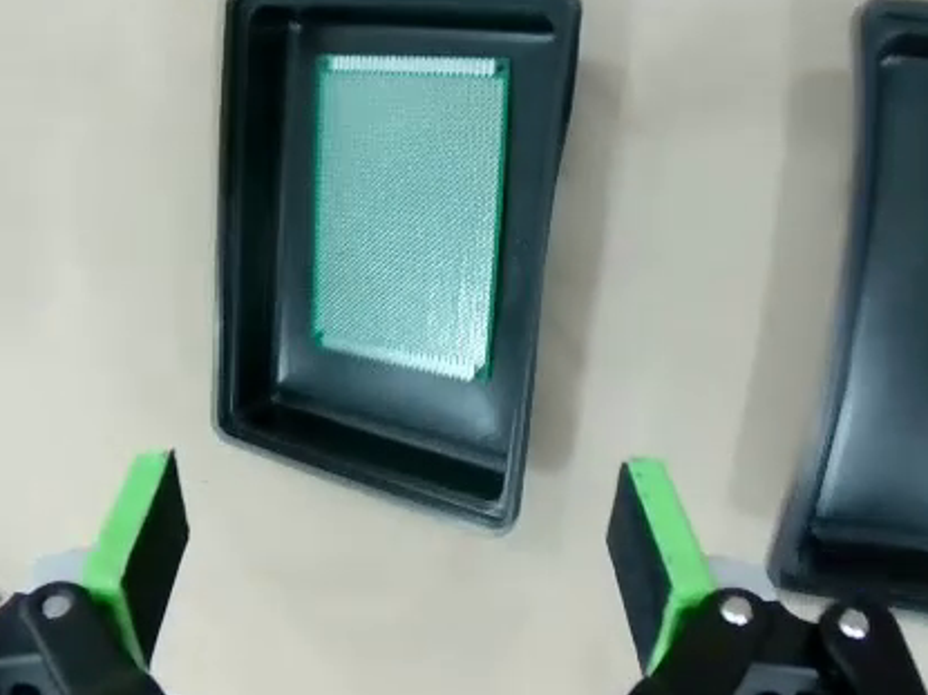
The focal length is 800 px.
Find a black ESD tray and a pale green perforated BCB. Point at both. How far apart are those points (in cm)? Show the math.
Black ESD tray: pixel (428, 441), depth: about 31.7 cm
Pale green perforated BCB: pixel (410, 184), depth: about 30.3 cm
Gap in the image plane: about 10.3 cm
Depth gap = 31.7 - 30.3 = 1.4 cm
Straight-line distance = sqrt(gap in the image plane^2 + depth gap^2) = sqrt(10.3^2 + 1.4^2) = 10.4 cm
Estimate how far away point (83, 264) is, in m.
0.403
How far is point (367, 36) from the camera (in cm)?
30.1
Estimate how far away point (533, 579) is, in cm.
30.4
